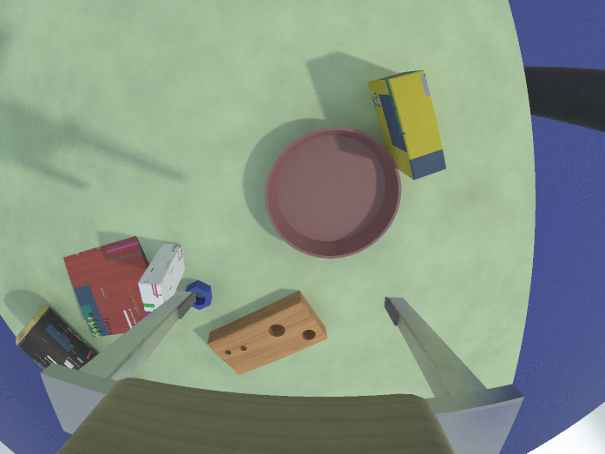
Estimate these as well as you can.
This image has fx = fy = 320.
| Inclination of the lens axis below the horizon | 66 deg |
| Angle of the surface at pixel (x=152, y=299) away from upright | 90 deg |
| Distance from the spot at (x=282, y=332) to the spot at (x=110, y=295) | 15 cm |
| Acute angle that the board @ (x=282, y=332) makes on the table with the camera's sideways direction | 29 deg |
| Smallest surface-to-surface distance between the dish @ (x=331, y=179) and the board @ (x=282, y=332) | 4 cm |
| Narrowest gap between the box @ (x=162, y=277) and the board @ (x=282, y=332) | 6 cm |
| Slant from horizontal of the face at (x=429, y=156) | 0 deg |
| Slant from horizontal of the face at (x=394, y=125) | 90 deg |
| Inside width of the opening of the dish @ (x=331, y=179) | 9 cm |
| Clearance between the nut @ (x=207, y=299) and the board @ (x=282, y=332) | 3 cm |
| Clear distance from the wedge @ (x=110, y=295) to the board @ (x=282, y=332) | 4 cm |
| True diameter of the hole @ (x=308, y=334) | 1 cm |
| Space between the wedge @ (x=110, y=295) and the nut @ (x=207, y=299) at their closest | 2 cm |
